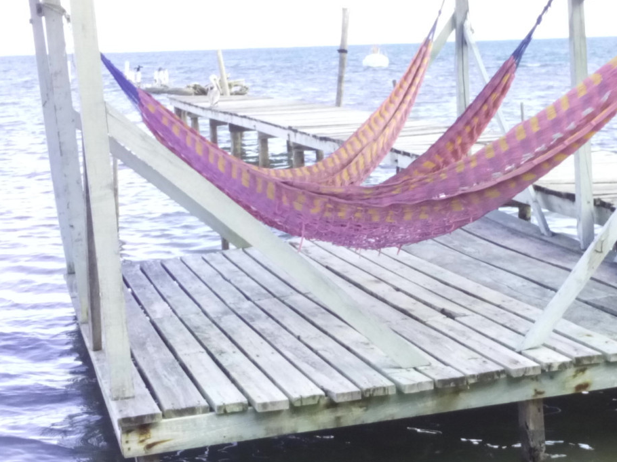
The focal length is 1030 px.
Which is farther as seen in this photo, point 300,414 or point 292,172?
point 292,172

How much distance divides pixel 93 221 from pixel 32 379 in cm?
289

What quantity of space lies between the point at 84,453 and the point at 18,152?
59.9 feet

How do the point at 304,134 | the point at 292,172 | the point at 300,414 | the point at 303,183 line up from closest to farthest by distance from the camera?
the point at 300,414 → the point at 303,183 → the point at 292,172 → the point at 304,134

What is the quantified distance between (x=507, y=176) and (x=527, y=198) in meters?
2.63

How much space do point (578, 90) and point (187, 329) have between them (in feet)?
7.25

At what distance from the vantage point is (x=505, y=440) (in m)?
5.02

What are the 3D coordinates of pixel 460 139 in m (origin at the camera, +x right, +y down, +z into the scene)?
(0.84, -0.51, 5.68)

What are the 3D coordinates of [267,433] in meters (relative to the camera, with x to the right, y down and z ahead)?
(-0.17, 0.82, 4.17)

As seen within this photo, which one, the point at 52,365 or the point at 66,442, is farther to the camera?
the point at 52,365

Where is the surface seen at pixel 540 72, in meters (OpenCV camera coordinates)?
(13.12, -8.92, 57.95)

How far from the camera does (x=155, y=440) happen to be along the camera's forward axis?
13.2 ft

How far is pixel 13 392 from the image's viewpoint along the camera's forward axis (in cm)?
639

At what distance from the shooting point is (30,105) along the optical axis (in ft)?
135

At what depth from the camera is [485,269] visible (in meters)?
6.09

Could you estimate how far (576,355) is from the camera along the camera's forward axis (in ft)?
14.2

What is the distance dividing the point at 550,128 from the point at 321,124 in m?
7.59

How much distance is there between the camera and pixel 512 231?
7.01 meters

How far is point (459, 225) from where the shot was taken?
486cm

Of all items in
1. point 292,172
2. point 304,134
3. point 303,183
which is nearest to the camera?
point 303,183

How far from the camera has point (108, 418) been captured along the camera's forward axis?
18.7 ft

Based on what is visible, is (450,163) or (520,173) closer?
(520,173)

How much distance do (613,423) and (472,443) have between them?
0.79 meters
